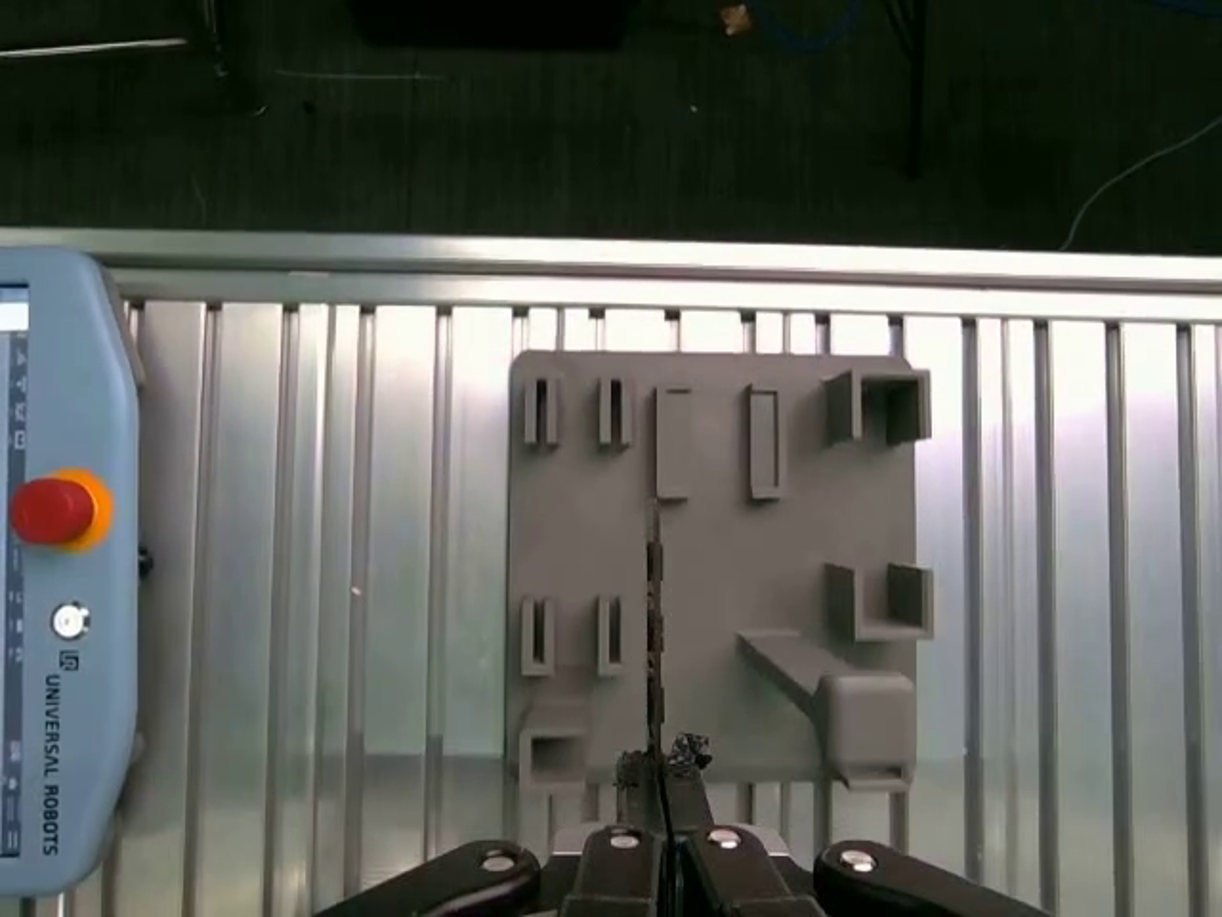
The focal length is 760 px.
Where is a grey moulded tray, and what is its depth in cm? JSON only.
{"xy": [774, 459], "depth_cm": 37.8}
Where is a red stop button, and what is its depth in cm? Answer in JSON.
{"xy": [52, 511], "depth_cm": 32.0}
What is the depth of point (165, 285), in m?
0.386
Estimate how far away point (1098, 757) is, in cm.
39.2
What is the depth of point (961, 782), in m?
0.389
